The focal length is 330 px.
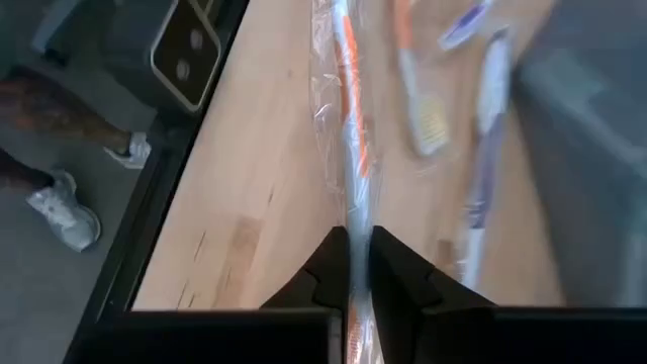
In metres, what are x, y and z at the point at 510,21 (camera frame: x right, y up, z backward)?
(0.112, 0.100, -0.202)

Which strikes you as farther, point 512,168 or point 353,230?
point 512,168

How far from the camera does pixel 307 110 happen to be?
0.189m

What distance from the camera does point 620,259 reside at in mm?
153

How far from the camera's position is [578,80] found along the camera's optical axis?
17.7 cm

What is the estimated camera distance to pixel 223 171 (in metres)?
0.180

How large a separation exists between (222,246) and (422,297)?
5.11 inches

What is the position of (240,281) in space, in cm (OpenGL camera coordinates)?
(-4.4, -5.0, -16.3)

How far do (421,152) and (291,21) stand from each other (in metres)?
0.116

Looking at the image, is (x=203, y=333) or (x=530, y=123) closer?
(x=203, y=333)

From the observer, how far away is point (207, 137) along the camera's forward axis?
18.6 centimetres

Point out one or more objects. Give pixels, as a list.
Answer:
- orange wrapped toothbrush (348, 120)

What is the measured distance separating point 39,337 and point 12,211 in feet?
1.309

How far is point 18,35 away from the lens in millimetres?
1144

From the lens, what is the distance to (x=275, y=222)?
0.562 feet

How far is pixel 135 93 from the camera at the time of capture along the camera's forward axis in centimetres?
16.0

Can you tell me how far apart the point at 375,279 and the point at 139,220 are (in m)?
0.142

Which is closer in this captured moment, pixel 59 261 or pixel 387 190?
pixel 387 190
